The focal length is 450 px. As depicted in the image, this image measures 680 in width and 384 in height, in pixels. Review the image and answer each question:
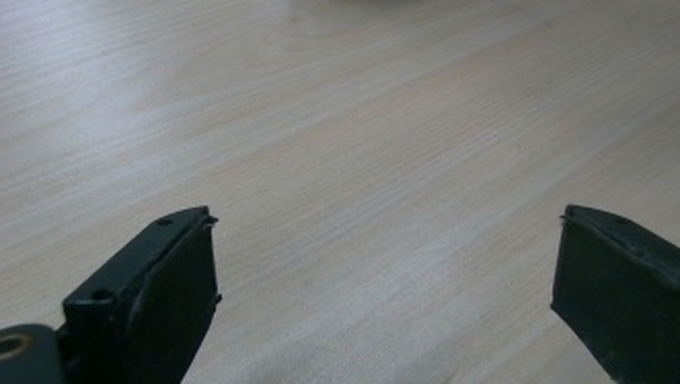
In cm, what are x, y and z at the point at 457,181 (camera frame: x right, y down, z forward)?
(4.5, -0.4, 16.9)

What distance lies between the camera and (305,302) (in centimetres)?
13.5

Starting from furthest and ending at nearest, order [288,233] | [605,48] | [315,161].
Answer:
[605,48], [315,161], [288,233]

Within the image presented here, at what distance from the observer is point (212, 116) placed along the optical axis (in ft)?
0.63

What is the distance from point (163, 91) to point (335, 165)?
0.09 meters

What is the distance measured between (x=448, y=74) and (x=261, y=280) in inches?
5.34

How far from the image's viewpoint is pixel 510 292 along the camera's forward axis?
0.452 feet

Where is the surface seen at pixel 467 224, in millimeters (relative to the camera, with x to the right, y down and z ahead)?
(45, 12, 155)

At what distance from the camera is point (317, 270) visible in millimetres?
143

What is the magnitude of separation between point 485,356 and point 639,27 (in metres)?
0.22

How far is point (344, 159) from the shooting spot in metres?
0.18

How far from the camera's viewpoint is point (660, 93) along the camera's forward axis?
0.21 metres

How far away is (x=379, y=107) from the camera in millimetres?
197

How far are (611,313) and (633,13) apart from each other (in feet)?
0.82

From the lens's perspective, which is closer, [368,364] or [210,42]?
[368,364]

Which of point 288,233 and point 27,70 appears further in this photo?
point 27,70

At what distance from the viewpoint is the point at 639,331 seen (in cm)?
7.1

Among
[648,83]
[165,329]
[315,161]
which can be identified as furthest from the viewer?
[648,83]

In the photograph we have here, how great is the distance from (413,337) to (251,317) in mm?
48

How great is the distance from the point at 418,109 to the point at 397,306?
9.6 cm

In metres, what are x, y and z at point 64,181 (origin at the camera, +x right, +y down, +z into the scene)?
(-0.102, -0.004, 0.167)

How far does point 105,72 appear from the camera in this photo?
0.697ft
